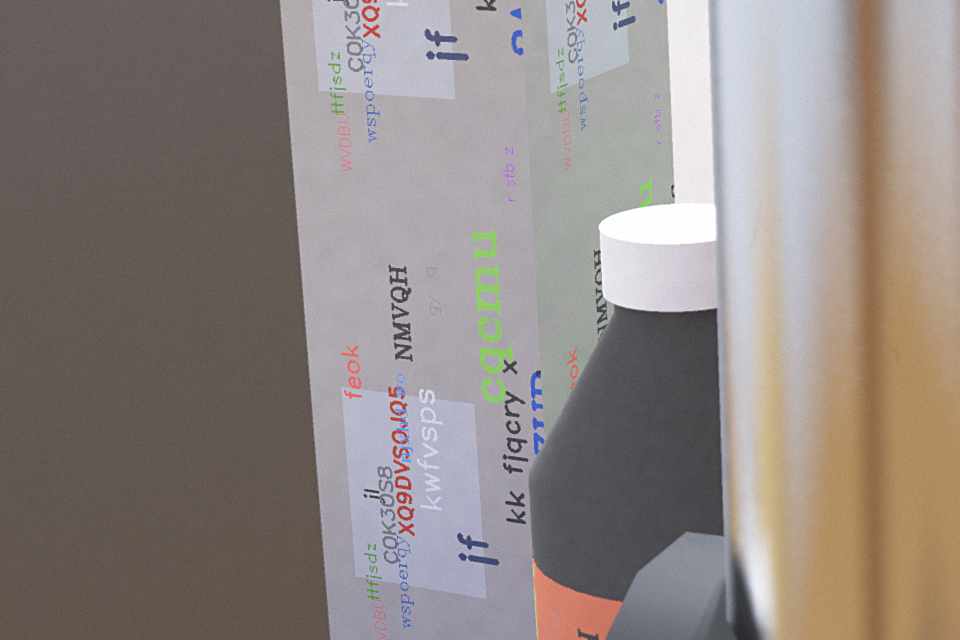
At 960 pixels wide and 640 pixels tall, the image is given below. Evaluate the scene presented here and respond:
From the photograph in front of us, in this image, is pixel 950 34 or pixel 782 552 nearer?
pixel 950 34

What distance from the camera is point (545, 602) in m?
0.53

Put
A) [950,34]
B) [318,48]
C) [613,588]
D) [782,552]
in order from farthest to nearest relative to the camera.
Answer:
[318,48]
[613,588]
[782,552]
[950,34]

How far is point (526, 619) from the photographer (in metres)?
0.65

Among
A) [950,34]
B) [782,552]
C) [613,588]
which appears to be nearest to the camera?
[950,34]

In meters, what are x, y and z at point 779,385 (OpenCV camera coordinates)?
(0.034, 0.008, 0.317)

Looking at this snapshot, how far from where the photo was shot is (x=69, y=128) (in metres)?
2.19

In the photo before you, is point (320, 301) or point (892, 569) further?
point (320, 301)

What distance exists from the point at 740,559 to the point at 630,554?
177 millimetres

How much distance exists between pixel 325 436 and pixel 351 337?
0.091 feet

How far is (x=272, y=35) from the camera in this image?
2.21 metres

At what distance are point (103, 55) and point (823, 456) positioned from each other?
75.30 inches

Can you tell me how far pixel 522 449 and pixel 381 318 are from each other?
1.81 inches

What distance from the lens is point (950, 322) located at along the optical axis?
0.996 feet

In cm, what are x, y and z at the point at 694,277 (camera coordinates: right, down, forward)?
(4.0, -0.8, 50.8)

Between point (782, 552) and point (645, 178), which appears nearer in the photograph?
point (782, 552)

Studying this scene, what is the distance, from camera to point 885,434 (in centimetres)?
31.0

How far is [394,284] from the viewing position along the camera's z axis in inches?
25.24

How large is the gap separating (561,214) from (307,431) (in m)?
1.69

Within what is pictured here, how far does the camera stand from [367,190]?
2.093 ft

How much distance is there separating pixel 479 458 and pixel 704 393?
0.457ft

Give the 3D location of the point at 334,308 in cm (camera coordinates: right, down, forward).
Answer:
(-3.4, -0.3, 65.2)

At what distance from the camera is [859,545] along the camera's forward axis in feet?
1.03
